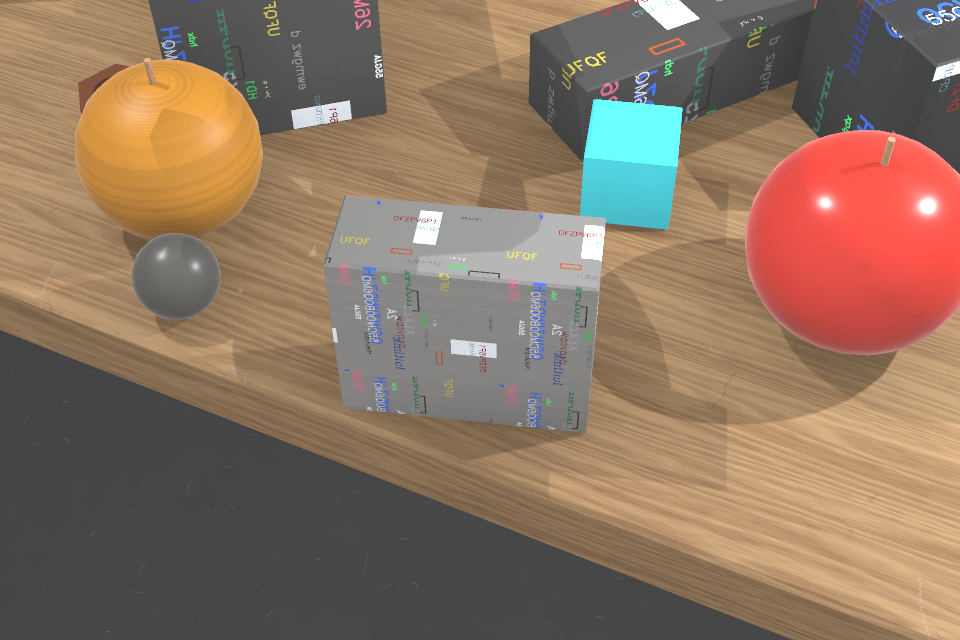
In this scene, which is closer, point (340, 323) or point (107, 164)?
point (340, 323)

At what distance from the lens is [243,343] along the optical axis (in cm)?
45.6

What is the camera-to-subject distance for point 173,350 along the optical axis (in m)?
0.454

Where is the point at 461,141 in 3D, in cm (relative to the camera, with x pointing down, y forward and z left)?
(-7.5, 52.9, 0.8)

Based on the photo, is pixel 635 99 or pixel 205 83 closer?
pixel 205 83

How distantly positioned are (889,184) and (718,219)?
0.100 meters

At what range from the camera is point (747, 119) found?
21.13 inches

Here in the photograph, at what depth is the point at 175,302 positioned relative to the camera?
1.458 feet

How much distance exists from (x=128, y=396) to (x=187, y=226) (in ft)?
2.850

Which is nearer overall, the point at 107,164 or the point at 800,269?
the point at 800,269

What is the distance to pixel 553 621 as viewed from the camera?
1115 millimetres

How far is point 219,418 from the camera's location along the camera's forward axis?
4.160 feet

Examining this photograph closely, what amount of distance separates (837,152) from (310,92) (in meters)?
0.219

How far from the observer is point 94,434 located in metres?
1.256

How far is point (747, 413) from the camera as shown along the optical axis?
433 millimetres

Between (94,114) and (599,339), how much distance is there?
0.199m

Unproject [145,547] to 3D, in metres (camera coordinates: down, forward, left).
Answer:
(0.210, 1.169, 0.309)

